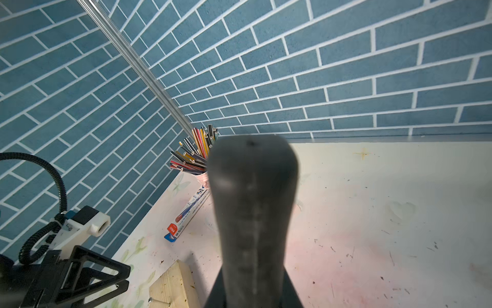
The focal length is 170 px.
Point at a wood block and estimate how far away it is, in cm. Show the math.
Location: (173, 289)
Opposite edges: (152, 284), (194, 284)
Span in the image = 194 - 152 = 42 px
Actual span ≈ 9.3 cm
Depth = focal length * actual span / span in the image = 170 * 9.3 / 42 = 37.6 cm
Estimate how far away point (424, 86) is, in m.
0.315
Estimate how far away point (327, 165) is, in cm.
41.5
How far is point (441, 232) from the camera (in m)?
0.250
